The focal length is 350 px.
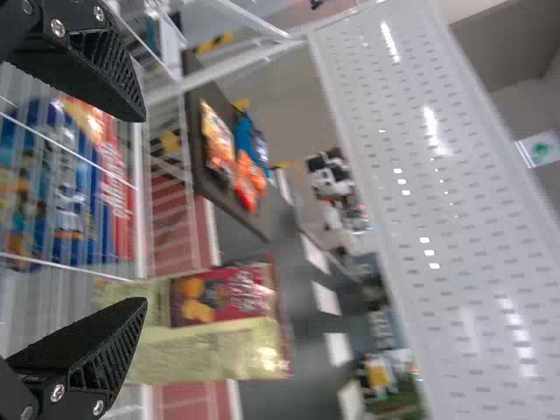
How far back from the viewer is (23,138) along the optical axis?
501 millimetres

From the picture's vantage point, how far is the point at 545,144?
2318 millimetres

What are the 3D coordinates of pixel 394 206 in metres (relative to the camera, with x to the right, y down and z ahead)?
(0.137, -0.001, 0.429)

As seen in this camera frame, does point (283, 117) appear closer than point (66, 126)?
No

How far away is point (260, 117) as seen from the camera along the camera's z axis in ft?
7.533

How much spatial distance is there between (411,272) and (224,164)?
107.4cm

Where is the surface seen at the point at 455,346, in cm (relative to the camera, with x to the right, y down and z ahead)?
(18.0, 14.5, 35.9)

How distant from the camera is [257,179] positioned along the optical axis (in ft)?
5.746

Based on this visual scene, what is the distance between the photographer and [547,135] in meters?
2.328

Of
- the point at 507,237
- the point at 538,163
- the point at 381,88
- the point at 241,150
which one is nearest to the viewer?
the point at 507,237

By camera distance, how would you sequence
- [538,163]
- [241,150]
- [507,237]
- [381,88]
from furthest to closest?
[538,163], [241,150], [381,88], [507,237]

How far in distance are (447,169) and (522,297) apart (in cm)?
16.4

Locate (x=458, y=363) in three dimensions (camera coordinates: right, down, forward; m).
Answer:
(0.180, 0.161, 0.353)

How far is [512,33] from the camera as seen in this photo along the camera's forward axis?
6.476ft

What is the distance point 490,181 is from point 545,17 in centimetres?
220.2

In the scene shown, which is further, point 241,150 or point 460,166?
point 241,150

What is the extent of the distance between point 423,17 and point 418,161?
24.1cm

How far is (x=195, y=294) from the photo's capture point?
1.307 feet

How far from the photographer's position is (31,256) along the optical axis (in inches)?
18.08

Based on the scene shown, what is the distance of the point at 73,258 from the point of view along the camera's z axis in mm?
475

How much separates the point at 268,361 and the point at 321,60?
44.0cm

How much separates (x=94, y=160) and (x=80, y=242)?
12.9 cm

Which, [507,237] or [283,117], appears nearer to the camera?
[507,237]
